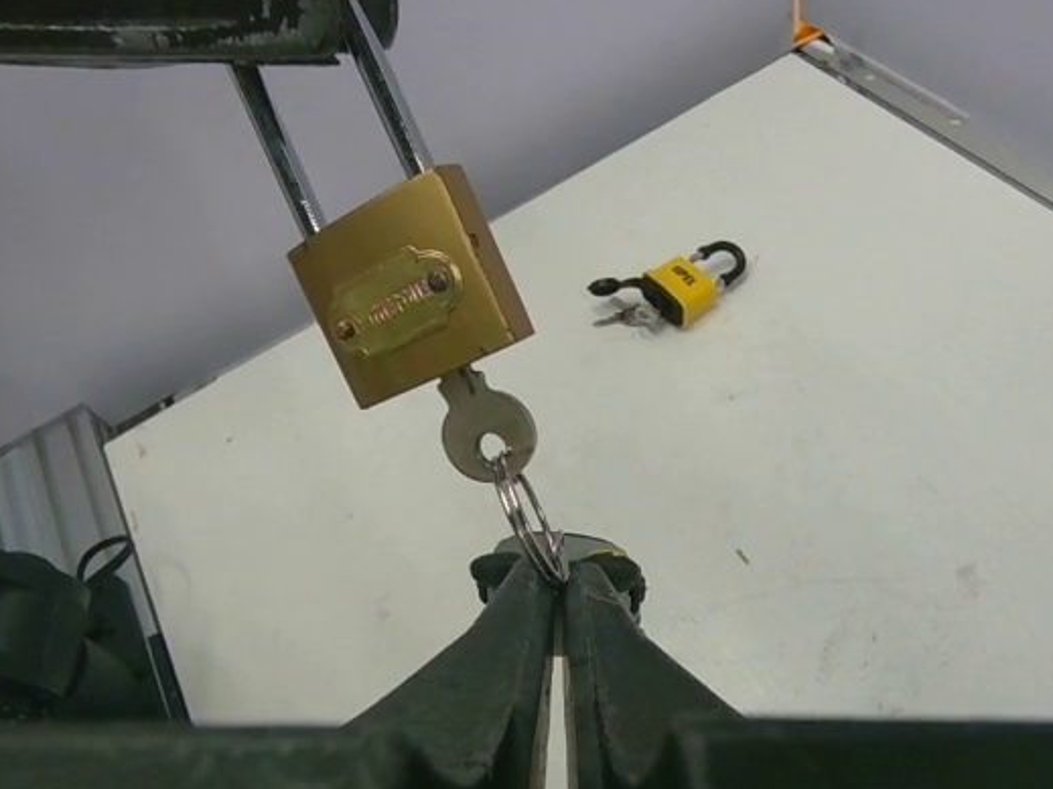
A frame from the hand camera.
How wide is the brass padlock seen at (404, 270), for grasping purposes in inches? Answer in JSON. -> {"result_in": 1.1}
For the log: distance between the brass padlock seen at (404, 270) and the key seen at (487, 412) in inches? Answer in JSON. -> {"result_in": 1.0}
